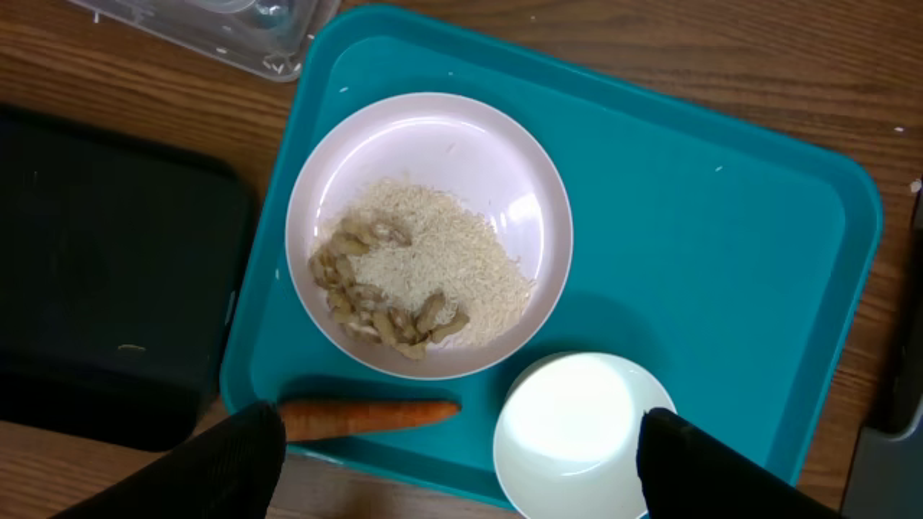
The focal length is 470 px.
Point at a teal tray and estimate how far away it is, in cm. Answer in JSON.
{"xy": [729, 215], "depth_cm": 33.3}
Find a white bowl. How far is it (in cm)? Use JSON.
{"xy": [430, 139], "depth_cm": 31.3}
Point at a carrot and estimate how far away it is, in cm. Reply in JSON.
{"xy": [319, 418], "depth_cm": 30.1}
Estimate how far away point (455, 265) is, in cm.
31.4
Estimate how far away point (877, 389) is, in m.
0.35
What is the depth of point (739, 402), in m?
0.34
